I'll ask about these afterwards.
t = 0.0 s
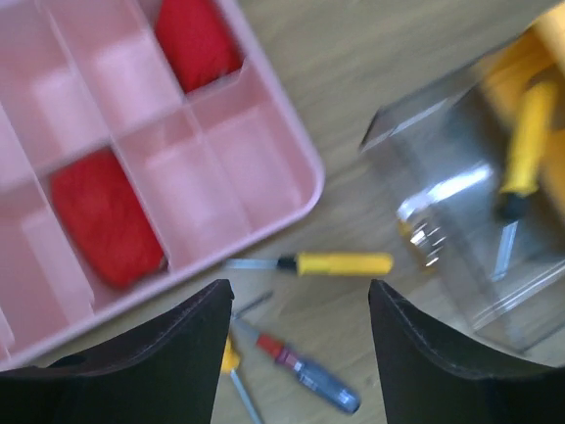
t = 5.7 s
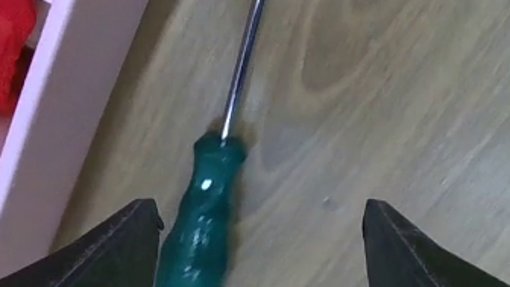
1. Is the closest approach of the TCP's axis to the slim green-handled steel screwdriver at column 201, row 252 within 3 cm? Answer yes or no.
no
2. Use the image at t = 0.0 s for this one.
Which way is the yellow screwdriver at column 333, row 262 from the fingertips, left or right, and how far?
right: 2.2 cm
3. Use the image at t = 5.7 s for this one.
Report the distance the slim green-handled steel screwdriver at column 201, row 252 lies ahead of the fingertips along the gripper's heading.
2.8 cm
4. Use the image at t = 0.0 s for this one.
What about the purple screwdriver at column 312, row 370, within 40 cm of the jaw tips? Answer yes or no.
yes
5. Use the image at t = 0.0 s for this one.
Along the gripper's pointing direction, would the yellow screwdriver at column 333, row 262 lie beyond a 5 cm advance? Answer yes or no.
yes
